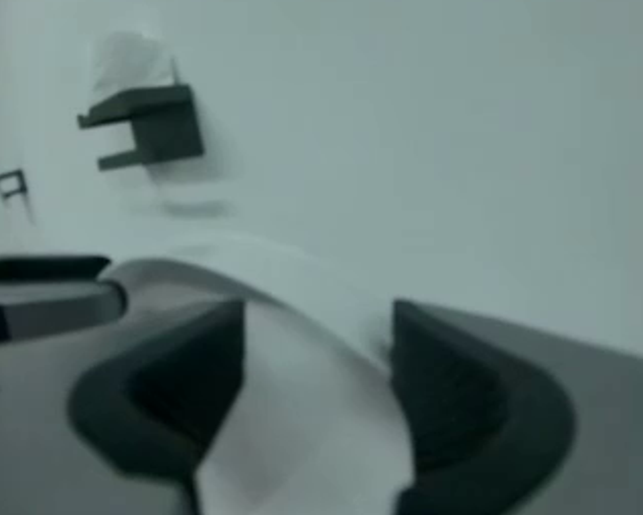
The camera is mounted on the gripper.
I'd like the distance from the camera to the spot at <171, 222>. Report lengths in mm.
475 millimeters, roughly.
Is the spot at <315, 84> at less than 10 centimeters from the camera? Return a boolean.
False
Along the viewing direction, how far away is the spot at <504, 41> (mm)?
Around 181 millimeters.
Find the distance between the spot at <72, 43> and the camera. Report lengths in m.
Its depth is about 0.415 meters.
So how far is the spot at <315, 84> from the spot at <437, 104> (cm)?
~12.1 centimeters
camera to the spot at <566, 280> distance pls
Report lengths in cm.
It's 25.9 centimeters away.
